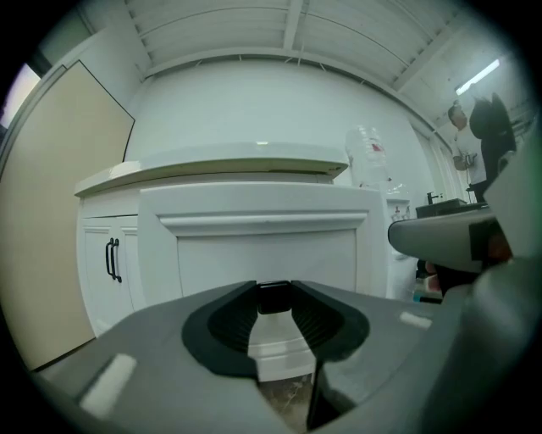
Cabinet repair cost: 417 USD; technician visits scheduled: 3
Length of the straight line joining the spot at pixel [239, 114] and the spot at pixel [273, 219]? Report lengths in inches. Digits only.
43.7
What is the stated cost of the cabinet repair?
The stated cost of the cabinet repair is 417 USD.
Tell me the distance between the spot at pixel [372, 195] and the small black handle located at [273, 297]. Report lengths in inches. Digits only.
6.1
Looking at this photo, what's the depth of the small black handle located at [273, 297]? Report lengths in inches. Digits only.
3.8
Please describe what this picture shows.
The picture is a wide-angle view past a gripper's dark, ribbed fingers towards white cabinetry with a pale countertop, in a room with white walls and a white ceiling.
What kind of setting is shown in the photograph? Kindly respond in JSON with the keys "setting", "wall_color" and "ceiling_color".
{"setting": "indoor room", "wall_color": "white", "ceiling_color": "white"}
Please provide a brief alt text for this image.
Gripper facing white cabinetry indoors
